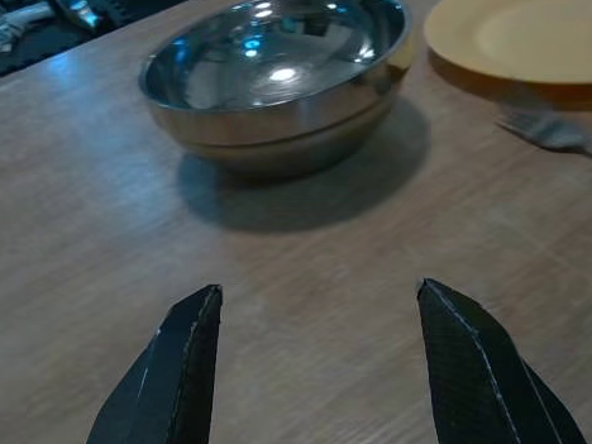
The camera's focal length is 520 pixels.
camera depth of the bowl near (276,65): 34.9 centimeters
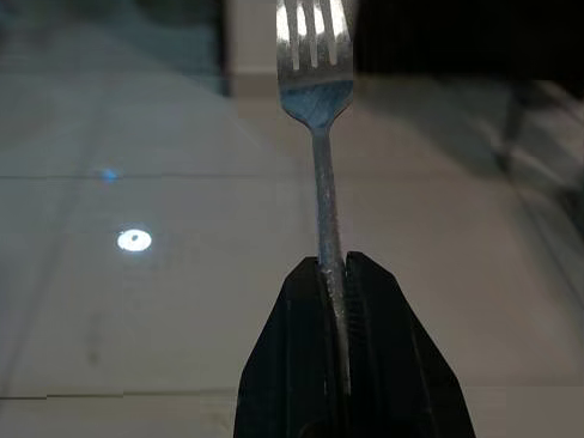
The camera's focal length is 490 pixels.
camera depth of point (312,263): 9.6 centimeters
